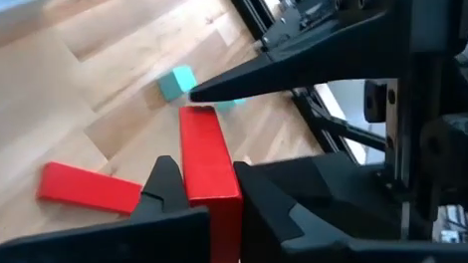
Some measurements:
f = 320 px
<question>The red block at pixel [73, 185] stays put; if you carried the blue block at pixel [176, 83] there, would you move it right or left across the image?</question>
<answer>left</answer>
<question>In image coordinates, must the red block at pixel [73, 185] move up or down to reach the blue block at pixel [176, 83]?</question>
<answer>up</answer>
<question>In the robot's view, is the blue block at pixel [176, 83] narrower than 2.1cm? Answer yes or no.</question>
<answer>no</answer>
